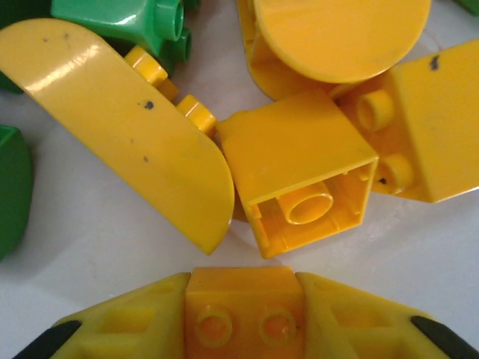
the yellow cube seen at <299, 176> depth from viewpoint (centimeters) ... 6.4
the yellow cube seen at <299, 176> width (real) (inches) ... 1.2
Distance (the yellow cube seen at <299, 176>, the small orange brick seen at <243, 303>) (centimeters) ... 3.6
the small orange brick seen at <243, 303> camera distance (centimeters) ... 7.5
